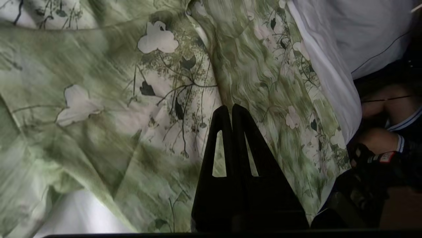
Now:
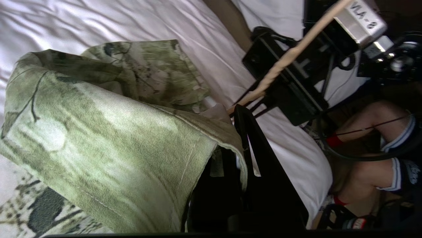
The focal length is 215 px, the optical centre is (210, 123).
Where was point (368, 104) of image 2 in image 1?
[386, 86]
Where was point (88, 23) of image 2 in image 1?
out of view
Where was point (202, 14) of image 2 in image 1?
out of view
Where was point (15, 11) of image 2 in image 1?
out of view
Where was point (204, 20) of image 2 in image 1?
out of view
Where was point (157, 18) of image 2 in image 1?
out of view
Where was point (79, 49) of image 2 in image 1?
out of view
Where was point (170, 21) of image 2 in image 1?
out of view
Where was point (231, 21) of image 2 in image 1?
out of view
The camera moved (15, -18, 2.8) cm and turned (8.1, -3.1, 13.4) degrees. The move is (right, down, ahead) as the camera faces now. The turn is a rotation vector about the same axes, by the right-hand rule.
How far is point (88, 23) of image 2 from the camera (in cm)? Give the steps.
Same point in image 1: out of view, so can't triangulate
Depth ≈ 39.8 cm
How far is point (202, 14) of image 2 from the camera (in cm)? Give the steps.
Same point in image 1: out of view, so can't triangulate
Depth ≈ 56.7 cm
